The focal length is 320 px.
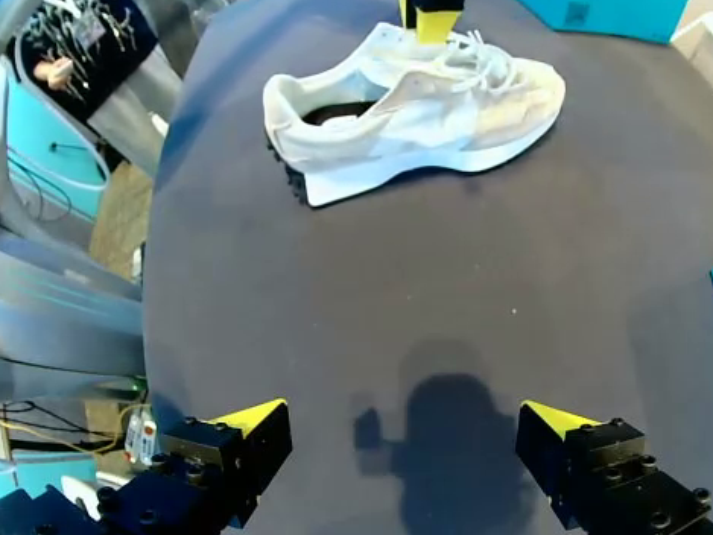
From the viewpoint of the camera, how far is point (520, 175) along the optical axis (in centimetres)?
26.5

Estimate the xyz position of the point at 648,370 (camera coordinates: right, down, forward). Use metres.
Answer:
(0.249, 0.086, 0.179)

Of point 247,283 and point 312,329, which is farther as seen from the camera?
point 247,283

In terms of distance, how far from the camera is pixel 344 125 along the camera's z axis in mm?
225

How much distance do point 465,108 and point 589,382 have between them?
24.6 cm

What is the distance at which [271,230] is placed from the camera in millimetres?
316

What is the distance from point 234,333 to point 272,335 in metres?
0.04

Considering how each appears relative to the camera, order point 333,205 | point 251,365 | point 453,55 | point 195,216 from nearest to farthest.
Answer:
point 453,55 < point 251,365 < point 333,205 < point 195,216

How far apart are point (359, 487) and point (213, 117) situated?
1.653 ft

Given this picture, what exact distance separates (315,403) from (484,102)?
0.29 metres

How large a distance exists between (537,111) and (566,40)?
25.9 centimetres

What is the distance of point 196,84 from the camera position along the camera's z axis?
0.48 m

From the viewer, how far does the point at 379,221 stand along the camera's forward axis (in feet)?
0.94

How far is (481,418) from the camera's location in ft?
0.70

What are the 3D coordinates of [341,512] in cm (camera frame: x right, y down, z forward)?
(-2.2, 20.9, 21.7)

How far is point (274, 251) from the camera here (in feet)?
1.01

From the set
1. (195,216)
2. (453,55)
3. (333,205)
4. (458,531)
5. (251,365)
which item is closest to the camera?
(458,531)

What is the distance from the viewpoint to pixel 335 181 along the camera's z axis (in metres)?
0.28

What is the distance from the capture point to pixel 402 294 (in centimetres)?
26.1

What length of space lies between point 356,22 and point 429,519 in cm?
65.3

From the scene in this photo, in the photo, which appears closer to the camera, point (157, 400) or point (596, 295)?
point (596, 295)

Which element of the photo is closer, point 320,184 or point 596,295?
point 596,295

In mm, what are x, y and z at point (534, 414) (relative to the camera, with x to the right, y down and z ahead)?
(62, 52, 92)
